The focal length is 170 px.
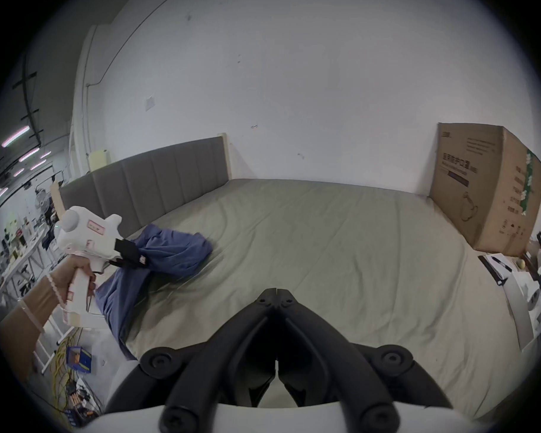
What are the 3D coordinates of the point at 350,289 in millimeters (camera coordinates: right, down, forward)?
(178, 162, 323)

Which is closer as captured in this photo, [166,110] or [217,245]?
[217,245]

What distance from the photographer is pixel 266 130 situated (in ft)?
3.530

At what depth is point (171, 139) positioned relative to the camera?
1.425 m

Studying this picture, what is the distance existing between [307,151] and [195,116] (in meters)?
1.026

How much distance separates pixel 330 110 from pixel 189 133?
120.0 centimetres

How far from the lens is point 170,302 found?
318 mm

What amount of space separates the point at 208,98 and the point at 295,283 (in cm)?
145.4

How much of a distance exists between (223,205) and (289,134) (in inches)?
25.38

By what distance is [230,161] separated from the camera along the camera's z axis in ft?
4.232

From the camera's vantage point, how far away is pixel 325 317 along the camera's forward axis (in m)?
0.275

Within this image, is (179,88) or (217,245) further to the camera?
(179,88)

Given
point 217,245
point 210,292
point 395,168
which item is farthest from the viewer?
point 395,168

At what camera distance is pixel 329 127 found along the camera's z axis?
2.975 ft

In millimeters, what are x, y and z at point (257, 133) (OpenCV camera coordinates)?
(-95, -593, 1108)

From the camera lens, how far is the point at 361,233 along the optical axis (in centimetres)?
50.6

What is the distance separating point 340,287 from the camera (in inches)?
13.12

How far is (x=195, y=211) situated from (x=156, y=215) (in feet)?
0.754

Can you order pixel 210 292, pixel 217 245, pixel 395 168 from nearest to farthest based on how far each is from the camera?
1. pixel 210 292
2. pixel 217 245
3. pixel 395 168

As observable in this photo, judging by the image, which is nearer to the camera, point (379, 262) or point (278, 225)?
point (379, 262)

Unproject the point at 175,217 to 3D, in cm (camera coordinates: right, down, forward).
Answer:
(-46.3, 0.5, 74.2)

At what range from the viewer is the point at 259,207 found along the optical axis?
751 mm

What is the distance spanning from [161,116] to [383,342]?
2212 mm
